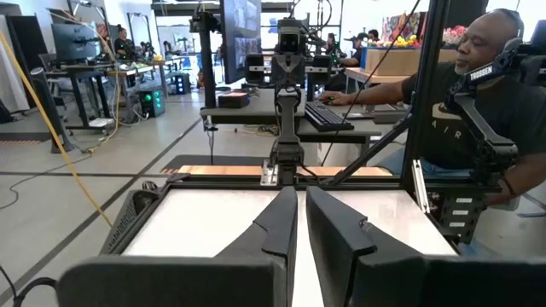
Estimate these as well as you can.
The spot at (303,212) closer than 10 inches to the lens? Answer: No.
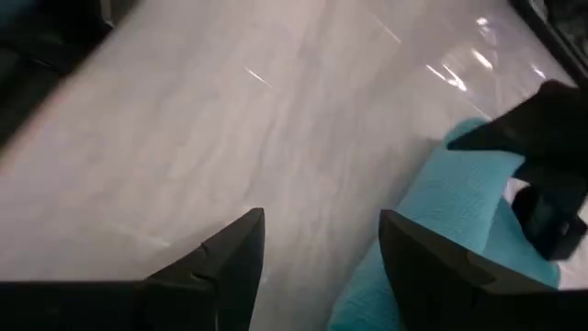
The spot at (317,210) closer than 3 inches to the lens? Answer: No.
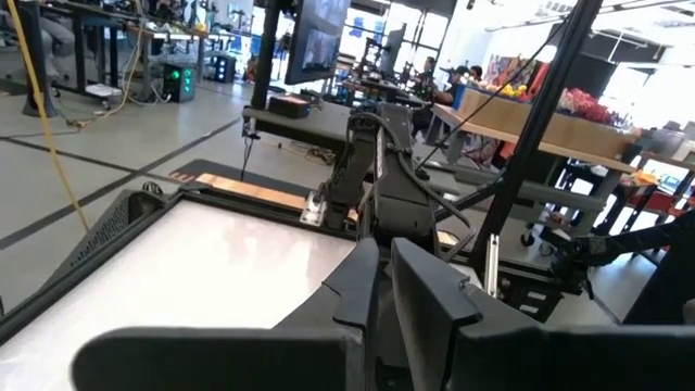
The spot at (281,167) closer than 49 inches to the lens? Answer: No.
